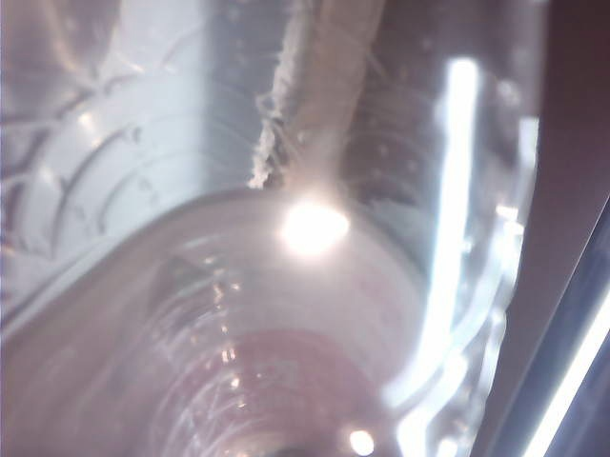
Straight-line distance, point (538,177) to point (595,176) (inches)? Roughly is fine. Digits only.
2
Which one is deeper in the image, point (510,365) or point (552,48)?
point (510,365)
i need the depth for point (584,173)
Use inches. Roughly is fine. Digits only.
19
